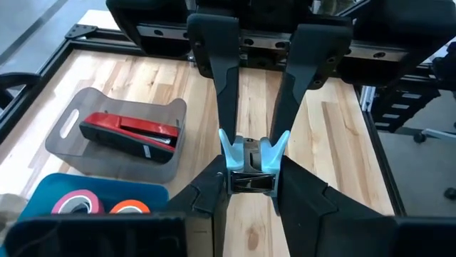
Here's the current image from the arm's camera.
the red stapler width = 6.3 centimetres
distant one of the pink roll, the red stapler = the red stapler
the red stapler size along longest axis = 17.0 centimetres
